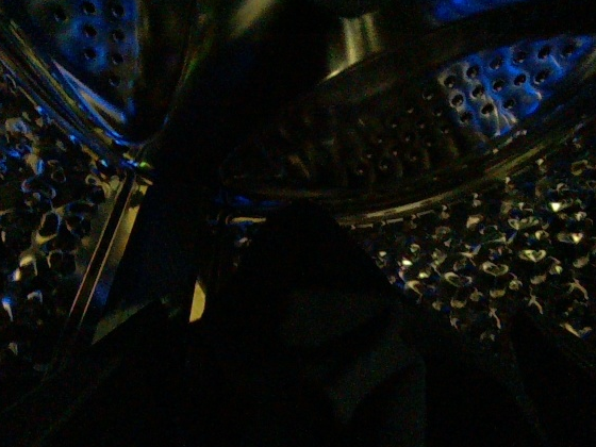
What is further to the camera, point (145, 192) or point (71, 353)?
point (145, 192)

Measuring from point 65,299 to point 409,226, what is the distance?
0.970 ft

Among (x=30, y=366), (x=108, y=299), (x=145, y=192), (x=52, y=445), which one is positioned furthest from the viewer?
(x=145, y=192)

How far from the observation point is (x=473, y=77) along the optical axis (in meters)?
0.35

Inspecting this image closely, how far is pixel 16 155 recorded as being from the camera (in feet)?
0.93

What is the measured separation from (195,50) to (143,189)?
0.13 metres

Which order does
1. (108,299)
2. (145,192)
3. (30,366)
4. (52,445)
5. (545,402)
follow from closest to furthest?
(52,445)
(545,402)
(30,366)
(108,299)
(145,192)

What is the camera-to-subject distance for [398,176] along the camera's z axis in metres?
0.41

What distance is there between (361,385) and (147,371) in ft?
0.22

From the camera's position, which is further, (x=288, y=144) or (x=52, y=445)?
(x=288, y=144)

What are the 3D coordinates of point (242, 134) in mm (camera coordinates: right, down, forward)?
(-46, -73, 353)

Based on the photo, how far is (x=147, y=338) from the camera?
3.37 inches

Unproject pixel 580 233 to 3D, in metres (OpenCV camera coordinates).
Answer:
(0.209, 0.007, 0.312)

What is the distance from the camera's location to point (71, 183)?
31.2cm

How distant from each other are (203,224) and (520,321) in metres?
0.32

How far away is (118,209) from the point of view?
0.33 m

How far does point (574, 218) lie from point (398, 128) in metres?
0.16

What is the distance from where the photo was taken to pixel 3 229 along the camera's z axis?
0.25 metres

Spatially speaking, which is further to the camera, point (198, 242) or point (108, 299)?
point (198, 242)

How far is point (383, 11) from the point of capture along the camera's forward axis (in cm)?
26.7

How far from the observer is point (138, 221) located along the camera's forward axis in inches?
13.14

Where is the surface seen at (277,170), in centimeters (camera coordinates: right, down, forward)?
(-1.9, -4.9, 39.7)

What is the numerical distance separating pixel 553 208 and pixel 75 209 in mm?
367
